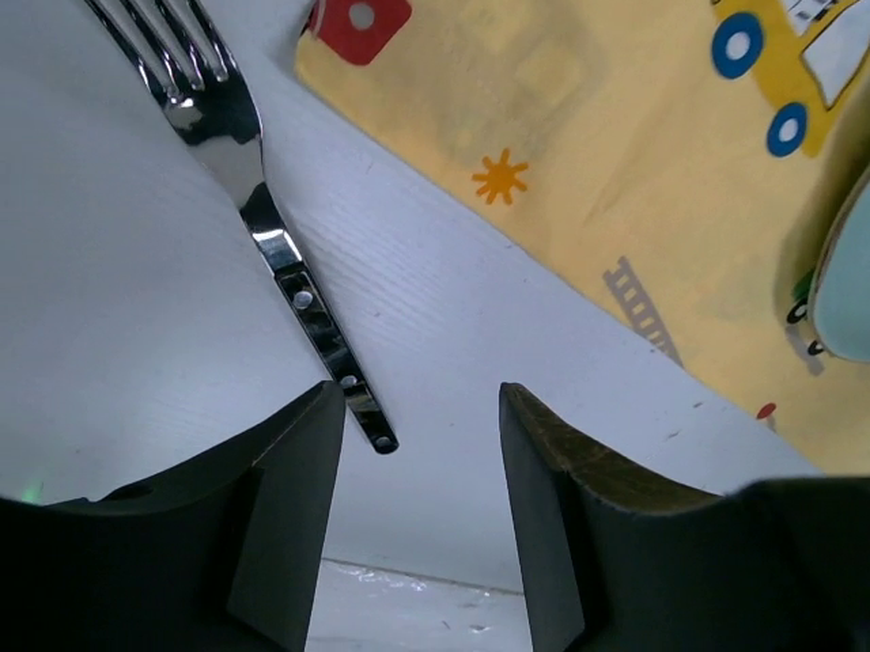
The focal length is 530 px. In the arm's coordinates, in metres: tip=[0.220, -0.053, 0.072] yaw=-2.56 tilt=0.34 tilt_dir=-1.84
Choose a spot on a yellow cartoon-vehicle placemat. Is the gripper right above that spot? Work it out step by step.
Yellow cartoon-vehicle placemat: at (672, 150)
Spot straight below the gripper: (379, 274)
Error right in the image ≈ 0.110 m
Error up in the image ≈ 0.038 m
Image right, in the arm's axes = (cos(yaw), sin(yaw)) = (cos(-2.56), sin(-2.56)) = (-0.836, -0.549)
Image up, in the arm's axes = (-sin(yaw), cos(yaw)) = (0.549, -0.836)
Move = error right · image right + error up · image up = 0.110 · (-0.836, -0.549) + 0.038 · (0.549, -0.836) = (-0.071, -0.092) m
New position = tip + move = (0.220, -0.053) + (-0.071, -0.092) = (0.149, -0.145) m
Length of the move = √((-0.071)² + (-0.092)²) = 0.116 m
Lined up (within 0.02 m)? 0.116 ≥ 0.02, so no
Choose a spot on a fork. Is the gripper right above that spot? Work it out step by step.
Fork: at (204, 98)
Spot straight below the gripper: (379, 274)
Error right in the image ≈ -0.044 m
Error up in the image ≈ 0.067 m
Image right, in the arm's axes = (cos(yaw), sin(yaw)) = (cos(-2.56), sin(-2.56)) = (-0.836, -0.549)
Image up, in the arm's axes = (-sin(yaw), cos(yaw)) = (0.549, -0.836)
Move = error right · image right + error up · image up = -0.044 · (-0.836, -0.549) + 0.067 · (0.549, -0.836) = (0.074, -0.032) m
New position = tip + move = (0.220, -0.053) + (0.074, -0.032) = (0.294, -0.085) m
Length of the move = √(0.074² + (-0.032)²) = 0.081 m
Lined up (within 0.02 m)? 0.081 ≥ 0.02, so no
